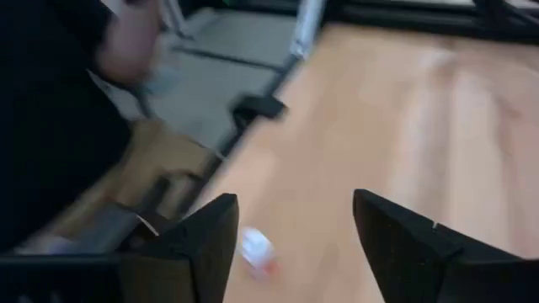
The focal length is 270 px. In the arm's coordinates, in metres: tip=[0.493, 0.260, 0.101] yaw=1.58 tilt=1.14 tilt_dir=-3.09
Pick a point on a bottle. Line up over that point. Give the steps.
Bottle: pixel (256, 252)
Where the gripper would land: (300, 287)
Offset right in the image: about -0.025 m
Offset up in the image: about 0.009 m
Image right, in the arm's axes = (cos(yaw), sin(yaw)) = (cos(1.58), sin(1.58)) = (-0.009, 1.000)
Image up, in the arm's axes = (-sin(yaw), cos(yaw)) = (-1.000, -0.009)
Move = offset right * image right + offset up * image up = -0.025 * (-0.009, 1.000) + 0.009 * (-1.000, -0.009) = (-0.009, -0.025) m
Target = tip + move = (0.493, 0.260) + (-0.009, -0.025) = (0.484, 0.235) m
Distance to move = sqrt((-0.009)^2 + (-0.025)^2) = 0.027 m
Lined up already (within 0.02 m)? 0.027 >= 0.02, so no
